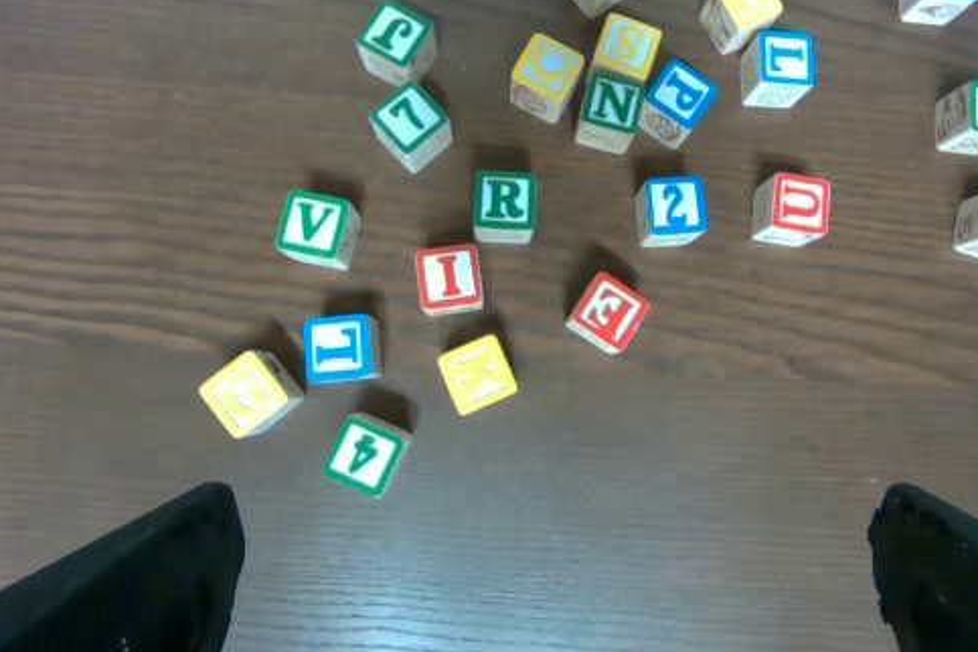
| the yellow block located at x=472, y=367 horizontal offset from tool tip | 37 mm left |
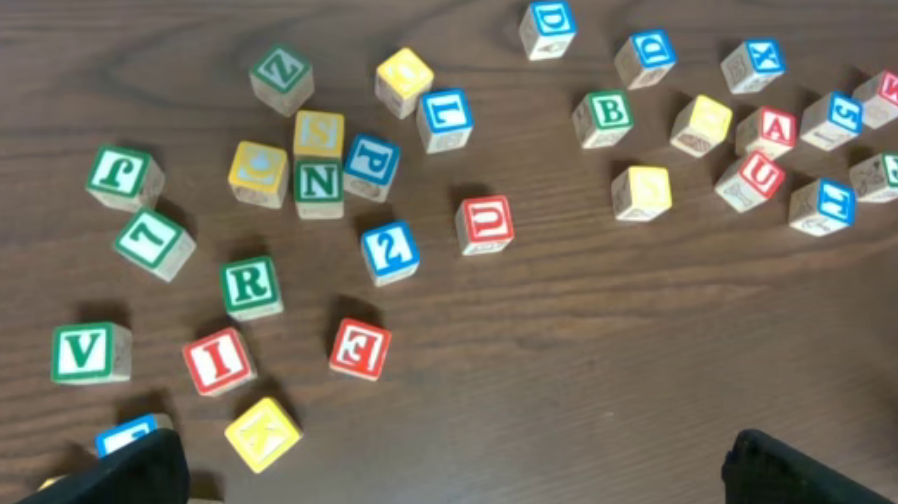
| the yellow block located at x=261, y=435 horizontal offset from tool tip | 105 mm left |
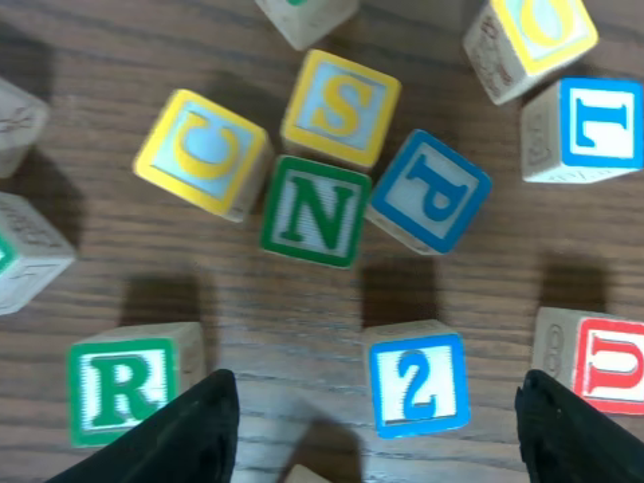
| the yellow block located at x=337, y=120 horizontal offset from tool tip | 11 mm left |
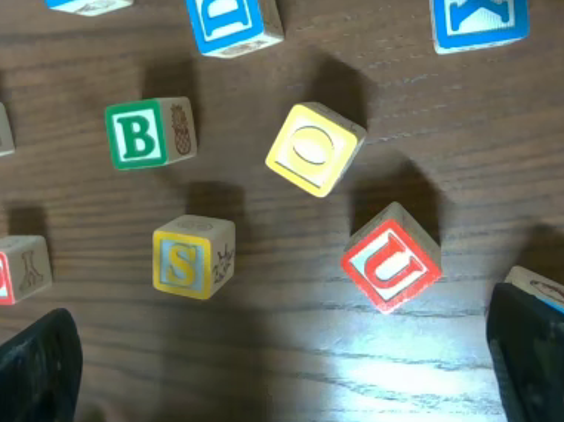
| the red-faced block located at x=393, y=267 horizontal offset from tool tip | 50 mm right |
